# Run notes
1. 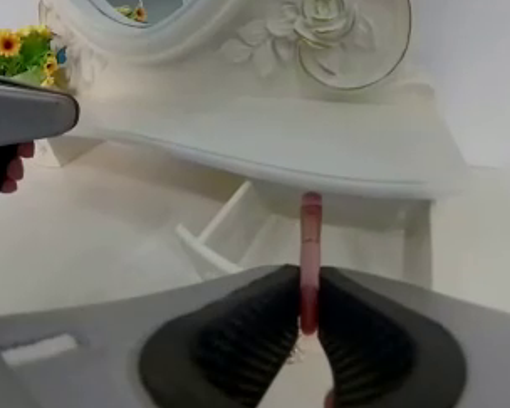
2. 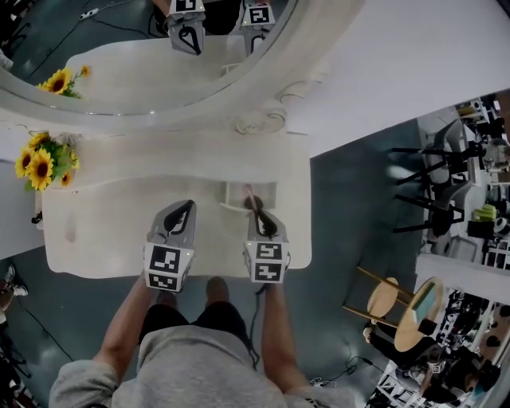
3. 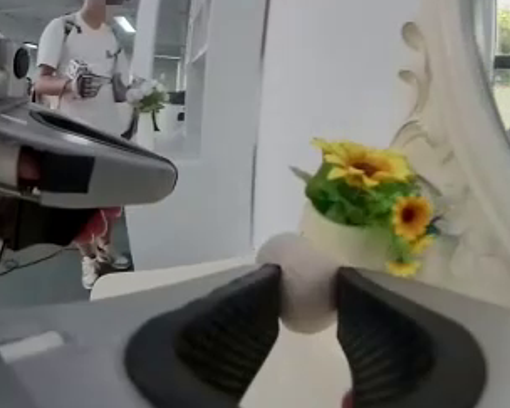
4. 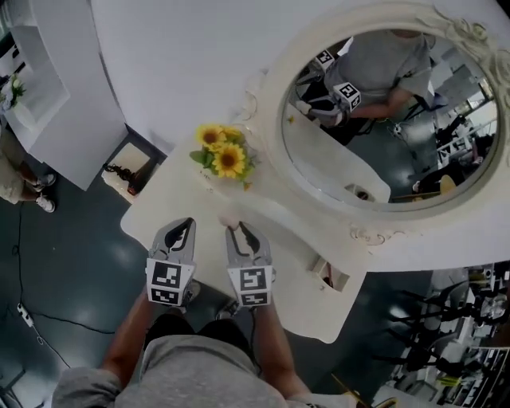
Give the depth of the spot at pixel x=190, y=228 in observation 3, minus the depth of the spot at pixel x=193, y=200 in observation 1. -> 93.4 centimetres
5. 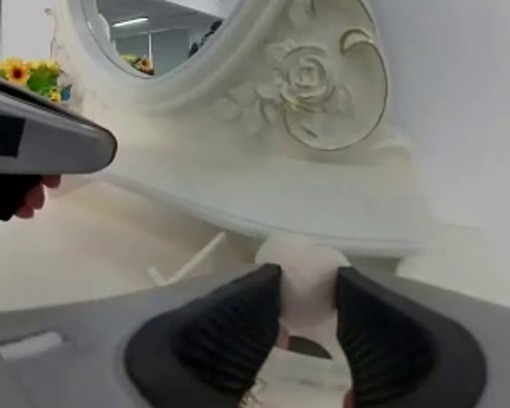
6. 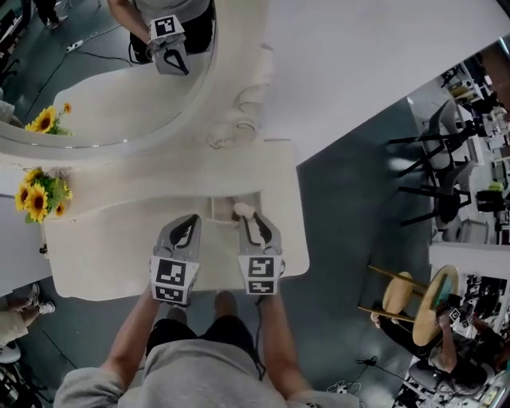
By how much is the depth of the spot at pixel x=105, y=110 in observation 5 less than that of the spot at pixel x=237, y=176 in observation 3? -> 80.2 centimetres
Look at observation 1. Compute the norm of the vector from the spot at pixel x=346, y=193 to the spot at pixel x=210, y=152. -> approximately 10.9 centimetres
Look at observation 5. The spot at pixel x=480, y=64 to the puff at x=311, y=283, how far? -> approximately 26.2 centimetres
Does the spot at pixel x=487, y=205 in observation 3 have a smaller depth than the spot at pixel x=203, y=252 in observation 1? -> nope
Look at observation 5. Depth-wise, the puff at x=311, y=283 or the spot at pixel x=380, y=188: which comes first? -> the puff at x=311, y=283
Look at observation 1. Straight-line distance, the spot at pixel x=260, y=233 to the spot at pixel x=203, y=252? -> approximately 8.8 centimetres
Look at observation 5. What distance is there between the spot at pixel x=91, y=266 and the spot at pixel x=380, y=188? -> approximately 32.5 centimetres
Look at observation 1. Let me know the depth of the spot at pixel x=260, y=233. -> approximately 22.8 centimetres
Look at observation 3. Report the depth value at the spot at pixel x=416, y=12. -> approximately 20.5 centimetres
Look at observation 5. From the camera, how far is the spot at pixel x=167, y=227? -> approximately 35.2 centimetres
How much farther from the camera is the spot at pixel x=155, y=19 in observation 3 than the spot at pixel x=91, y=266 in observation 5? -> 206.1 centimetres
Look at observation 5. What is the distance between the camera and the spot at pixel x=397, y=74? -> approximately 20.0 centimetres
